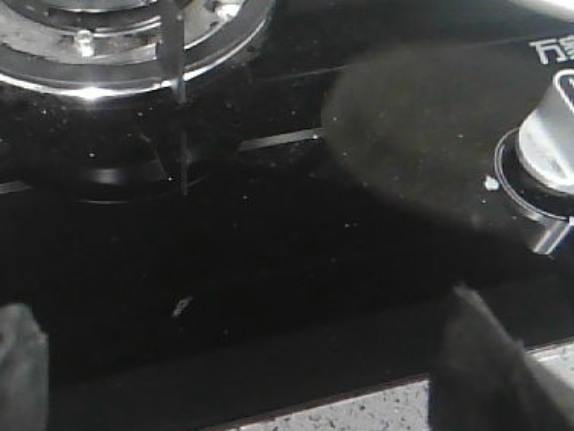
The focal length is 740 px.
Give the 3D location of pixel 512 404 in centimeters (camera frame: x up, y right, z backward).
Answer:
(-2.2, 2.7, -9.1)

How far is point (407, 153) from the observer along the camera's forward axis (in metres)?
0.322

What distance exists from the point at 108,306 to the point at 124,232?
3.2 cm

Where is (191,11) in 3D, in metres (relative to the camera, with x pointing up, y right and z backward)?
(0.096, -0.045, -0.347)

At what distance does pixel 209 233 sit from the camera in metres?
0.291

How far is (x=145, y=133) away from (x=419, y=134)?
0.391 feet

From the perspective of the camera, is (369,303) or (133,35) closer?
(369,303)

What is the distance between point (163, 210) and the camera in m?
0.295

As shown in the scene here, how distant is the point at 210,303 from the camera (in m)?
0.274

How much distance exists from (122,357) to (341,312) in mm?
81

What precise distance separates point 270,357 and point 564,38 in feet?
0.730

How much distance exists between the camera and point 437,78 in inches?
13.72

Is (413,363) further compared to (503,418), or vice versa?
(413,363)

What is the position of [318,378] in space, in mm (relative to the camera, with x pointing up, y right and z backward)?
(-57, 11, -262)

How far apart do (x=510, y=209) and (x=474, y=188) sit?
17 millimetres

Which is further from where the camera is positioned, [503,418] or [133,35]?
[133,35]

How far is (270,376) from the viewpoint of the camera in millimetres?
261

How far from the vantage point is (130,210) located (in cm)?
29.4

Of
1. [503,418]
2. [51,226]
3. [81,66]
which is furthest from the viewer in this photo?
[81,66]

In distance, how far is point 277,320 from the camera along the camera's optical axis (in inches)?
10.74

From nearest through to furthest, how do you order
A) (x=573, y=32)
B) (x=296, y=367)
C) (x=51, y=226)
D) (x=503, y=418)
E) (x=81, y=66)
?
(x=503, y=418), (x=296, y=367), (x=51, y=226), (x=81, y=66), (x=573, y=32)

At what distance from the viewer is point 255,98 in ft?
1.093

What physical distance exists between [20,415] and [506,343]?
0.064 m
